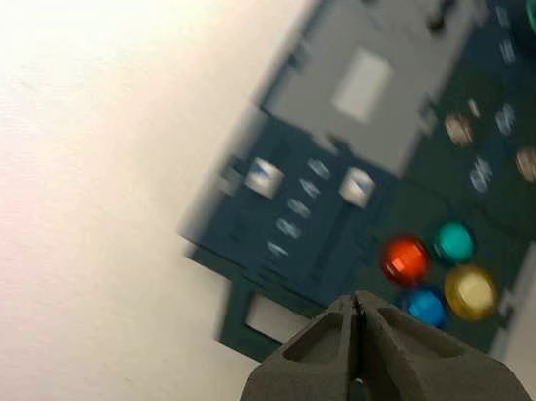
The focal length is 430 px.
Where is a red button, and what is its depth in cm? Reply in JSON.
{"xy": [404, 256], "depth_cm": 26.7}
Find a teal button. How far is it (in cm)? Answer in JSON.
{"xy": [453, 245], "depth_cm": 27.1}
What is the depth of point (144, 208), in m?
0.36
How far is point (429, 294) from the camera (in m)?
0.27
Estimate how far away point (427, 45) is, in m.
0.30
